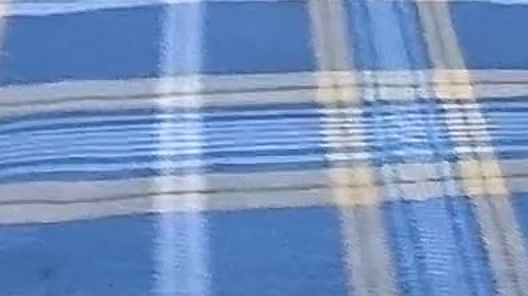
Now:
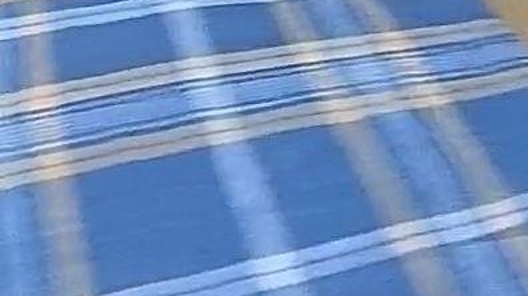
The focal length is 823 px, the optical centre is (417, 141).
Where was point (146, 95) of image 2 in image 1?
out of view
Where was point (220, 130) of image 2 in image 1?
out of view
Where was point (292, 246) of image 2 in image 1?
out of view
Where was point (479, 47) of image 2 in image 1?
out of view
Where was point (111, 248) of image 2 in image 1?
out of view
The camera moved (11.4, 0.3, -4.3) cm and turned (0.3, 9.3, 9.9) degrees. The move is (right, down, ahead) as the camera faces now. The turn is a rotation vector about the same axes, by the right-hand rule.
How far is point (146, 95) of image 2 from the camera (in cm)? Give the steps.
Match in image 1: out of view, so can't triangulate
Depth by eye ≈ 31.1 cm
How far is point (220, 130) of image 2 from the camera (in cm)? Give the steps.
Match in image 1: out of view, so can't triangulate
Depth by eye ≈ 30.5 cm
